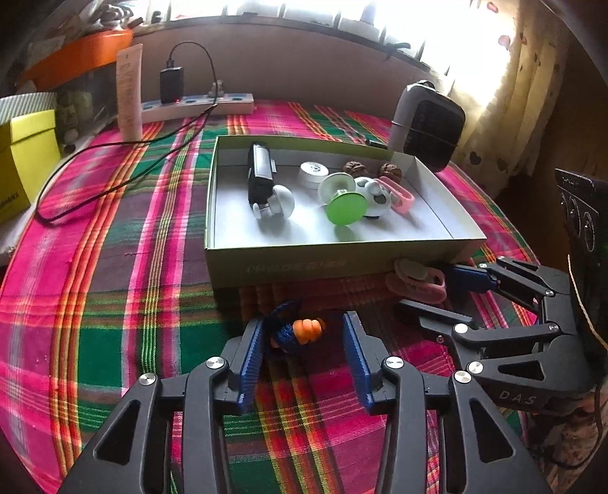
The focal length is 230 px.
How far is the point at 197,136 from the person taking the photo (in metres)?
0.259

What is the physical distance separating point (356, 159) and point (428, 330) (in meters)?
0.200

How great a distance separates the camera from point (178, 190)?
183 mm

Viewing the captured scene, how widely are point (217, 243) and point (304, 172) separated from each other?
10.0 centimetres

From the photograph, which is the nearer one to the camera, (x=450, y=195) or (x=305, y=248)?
(x=305, y=248)

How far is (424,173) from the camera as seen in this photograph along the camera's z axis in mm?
246

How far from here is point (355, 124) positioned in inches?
16.20

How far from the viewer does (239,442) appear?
0.274 ft

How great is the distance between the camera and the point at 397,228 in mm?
205

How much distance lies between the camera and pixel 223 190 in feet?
0.621

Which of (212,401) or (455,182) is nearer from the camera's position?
(212,401)

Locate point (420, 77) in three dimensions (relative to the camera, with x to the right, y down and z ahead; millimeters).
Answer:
(352, -546, 484)

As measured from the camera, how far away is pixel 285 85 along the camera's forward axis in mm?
458

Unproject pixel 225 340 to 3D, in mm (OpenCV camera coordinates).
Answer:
(-42, 44, 116)

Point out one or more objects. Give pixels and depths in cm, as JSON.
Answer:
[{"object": "shallow cardboard tray", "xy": [296, 262], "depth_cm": 12.9}, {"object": "pink clip", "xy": [401, 196], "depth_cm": 21.3}, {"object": "spool", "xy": [342, 201], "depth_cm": 16.9}, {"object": "black oblong gadget", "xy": [260, 177], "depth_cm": 16.7}, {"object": "ribbed white cap", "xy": [313, 173], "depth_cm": 19.9}, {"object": "white knob", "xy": [283, 201], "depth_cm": 16.4}]

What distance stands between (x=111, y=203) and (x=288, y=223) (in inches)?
6.69

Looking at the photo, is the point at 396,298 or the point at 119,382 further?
the point at 396,298

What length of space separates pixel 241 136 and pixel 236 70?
0.397 m
